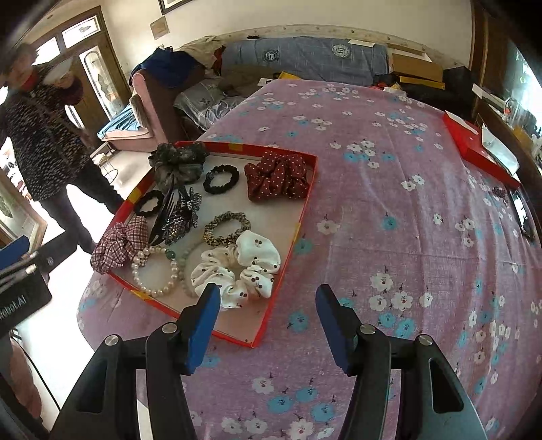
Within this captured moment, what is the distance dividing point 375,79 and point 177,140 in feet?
5.707

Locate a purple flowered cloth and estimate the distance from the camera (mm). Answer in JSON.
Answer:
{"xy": [405, 209], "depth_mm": 254}

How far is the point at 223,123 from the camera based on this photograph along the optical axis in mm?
431

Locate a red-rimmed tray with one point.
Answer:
(303, 202)

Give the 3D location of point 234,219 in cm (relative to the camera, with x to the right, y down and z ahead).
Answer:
(-4.2, -1.8, 26.5)

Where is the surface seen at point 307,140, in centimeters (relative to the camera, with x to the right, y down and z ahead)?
(7.5, -17.5, 36.0)

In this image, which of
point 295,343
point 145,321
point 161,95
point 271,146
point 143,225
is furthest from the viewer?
point 161,95

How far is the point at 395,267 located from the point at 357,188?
0.426 feet

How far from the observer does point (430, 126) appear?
0.380 m

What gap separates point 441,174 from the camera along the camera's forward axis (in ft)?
0.928

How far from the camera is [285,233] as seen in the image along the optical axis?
9.85 inches

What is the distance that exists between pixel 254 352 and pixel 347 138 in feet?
1.276

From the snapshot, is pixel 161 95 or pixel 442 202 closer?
pixel 442 202

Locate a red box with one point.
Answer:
(481, 148)

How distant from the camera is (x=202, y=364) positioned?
0.177 m

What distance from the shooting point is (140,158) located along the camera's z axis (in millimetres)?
1913

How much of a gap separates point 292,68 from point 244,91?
0.430 m

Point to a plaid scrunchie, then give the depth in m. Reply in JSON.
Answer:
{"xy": [121, 242], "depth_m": 0.230}

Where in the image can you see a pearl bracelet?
(156, 270)

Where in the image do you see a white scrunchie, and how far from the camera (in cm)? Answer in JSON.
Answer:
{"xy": [236, 267], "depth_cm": 20.9}

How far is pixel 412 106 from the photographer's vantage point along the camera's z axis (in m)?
0.436

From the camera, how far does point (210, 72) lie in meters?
1.500

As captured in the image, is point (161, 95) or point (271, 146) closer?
point (271, 146)
